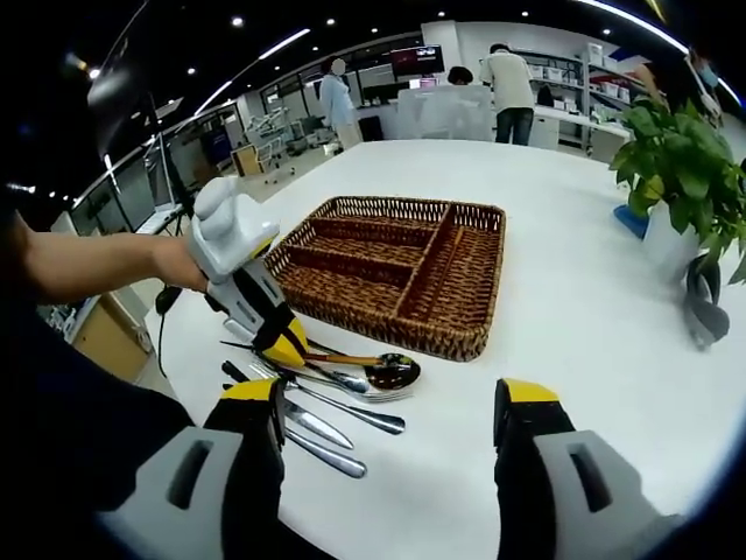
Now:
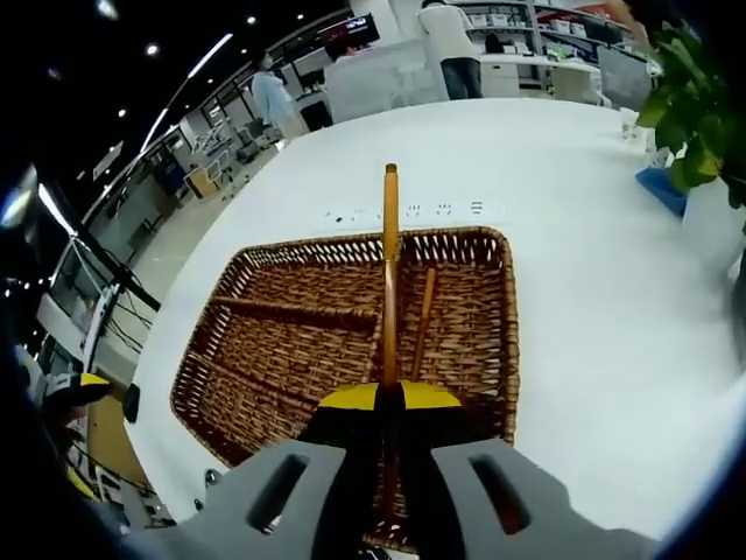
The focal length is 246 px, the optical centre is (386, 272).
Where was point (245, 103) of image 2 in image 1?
[303, 98]
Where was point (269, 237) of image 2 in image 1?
hidden
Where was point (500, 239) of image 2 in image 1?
[502, 215]
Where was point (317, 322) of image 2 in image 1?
[387, 241]
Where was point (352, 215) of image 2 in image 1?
hidden
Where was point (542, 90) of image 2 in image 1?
[581, 149]
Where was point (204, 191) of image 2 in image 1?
[247, 170]
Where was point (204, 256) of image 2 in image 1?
[279, 205]
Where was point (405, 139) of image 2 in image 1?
[454, 162]
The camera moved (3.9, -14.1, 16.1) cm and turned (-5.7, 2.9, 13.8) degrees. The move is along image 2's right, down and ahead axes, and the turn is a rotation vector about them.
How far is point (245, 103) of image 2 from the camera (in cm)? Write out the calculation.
Match in image 1: (303, 98)
Lens distortion: too large to triangulate
Depth by eye ≈ 383.6 cm
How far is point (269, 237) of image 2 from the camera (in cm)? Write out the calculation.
Match in image 1: hidden, so can't triangulate
Depth by eye ≈ 40.8 cm
